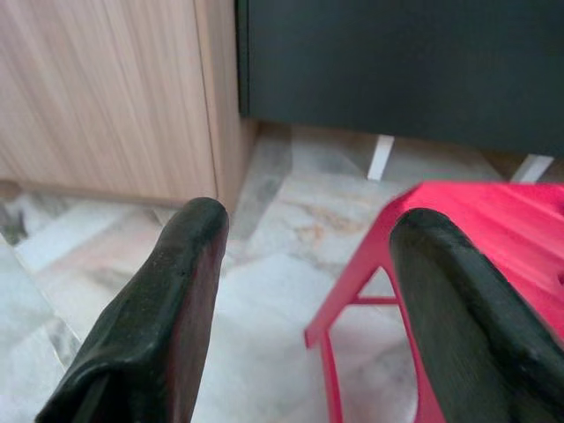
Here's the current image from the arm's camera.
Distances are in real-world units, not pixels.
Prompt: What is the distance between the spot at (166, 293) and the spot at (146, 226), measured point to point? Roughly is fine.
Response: Approximately 884 mm

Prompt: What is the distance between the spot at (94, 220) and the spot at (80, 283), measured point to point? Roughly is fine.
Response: Approximately 176 mm

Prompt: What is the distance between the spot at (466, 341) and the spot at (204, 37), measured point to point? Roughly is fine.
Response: Approximately 584 mm

